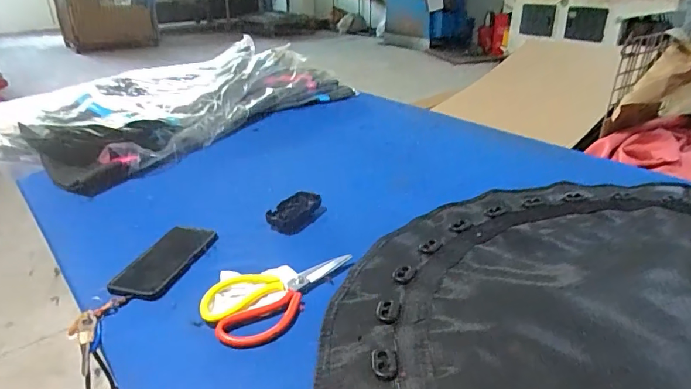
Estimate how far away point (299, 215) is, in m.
0.763
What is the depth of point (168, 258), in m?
0.661
